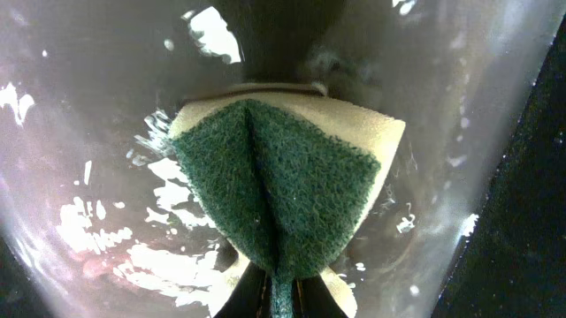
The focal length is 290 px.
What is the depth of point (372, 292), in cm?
12.8
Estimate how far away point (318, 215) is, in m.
0.07
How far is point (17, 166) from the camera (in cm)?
9.4
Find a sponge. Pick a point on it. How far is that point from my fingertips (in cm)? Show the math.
Where the fingertips would meet: pixel (279, 263), depth ≈ 9.5 cm
Sponge: pixel (286, 154), depth ≈ 7.2 cm
Forward = object depth - fingertip depth = 7.2 - 9.5 = -2.3 cm
Right of the fingertips ≈ 0.2 cm
Down from the fingertips ≈ -3.6 cm
Straight-line distance = √(forward² + right² + down²) = √((-2.3)² + 0.2² + (-3.6)²) = 4.3 cm
